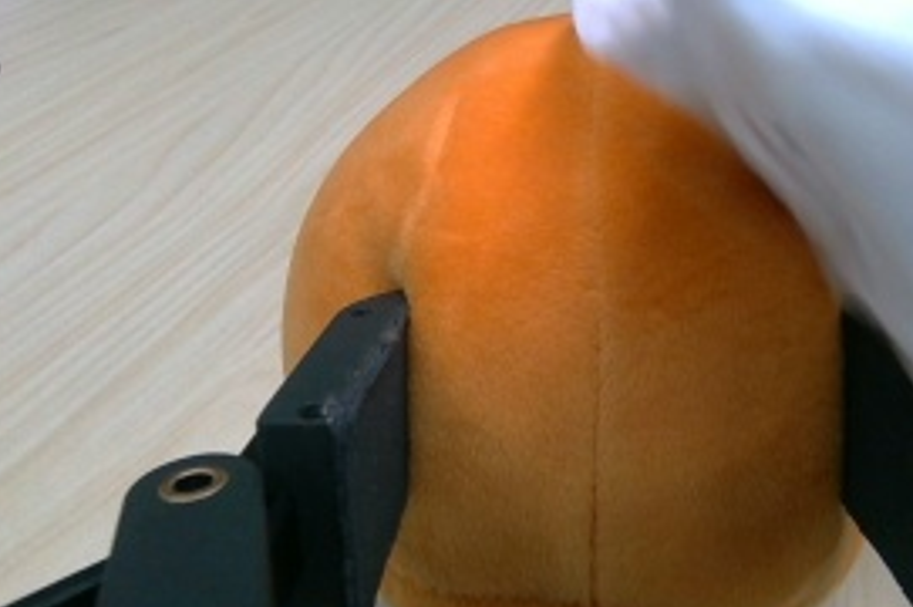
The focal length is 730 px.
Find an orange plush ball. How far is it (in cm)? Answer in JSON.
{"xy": [597, 379], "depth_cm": 8.3}
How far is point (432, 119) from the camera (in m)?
0.10
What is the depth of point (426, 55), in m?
0.37
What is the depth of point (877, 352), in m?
0.08
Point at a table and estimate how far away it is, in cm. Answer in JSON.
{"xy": [55, 264], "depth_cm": 25.0}
